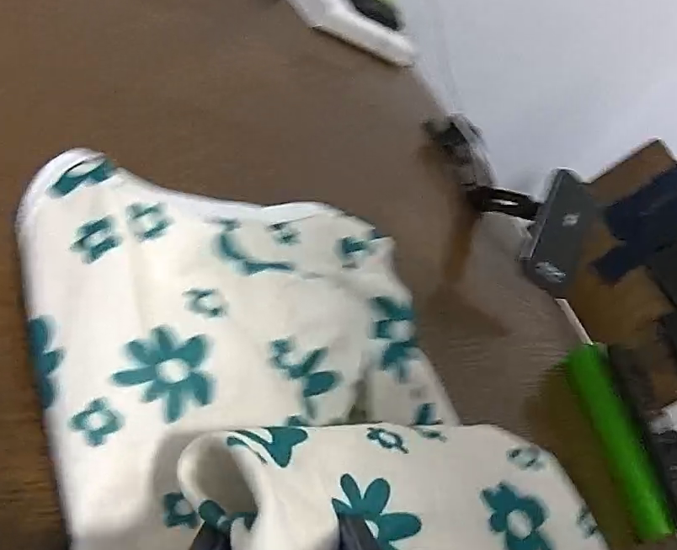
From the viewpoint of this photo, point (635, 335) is 877 millimetres away.
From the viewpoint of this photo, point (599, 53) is 994 millimetres away.
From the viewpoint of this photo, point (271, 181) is 335 millimetres away.
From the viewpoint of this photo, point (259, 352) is 199 millimetres away.
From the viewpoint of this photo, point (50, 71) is 273 millimetres away.
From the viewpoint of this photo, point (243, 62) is 417 millimetres away.
